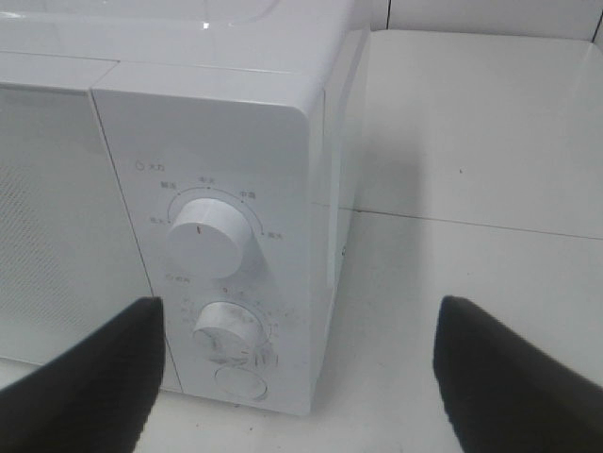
- Holding the gripper in place, does the white microwave located at [181, 136] have to shift left to align with it horizontally? (yes/no)
- no
- As seen in the frame, should the round button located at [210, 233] be carried up or down to reach the white microwave located at [181, 136]?
- up
- Would advancing the gripper 20cm along its pointing direction carry the fingertips beyond the point level with the round button? (yes/no)
- yes
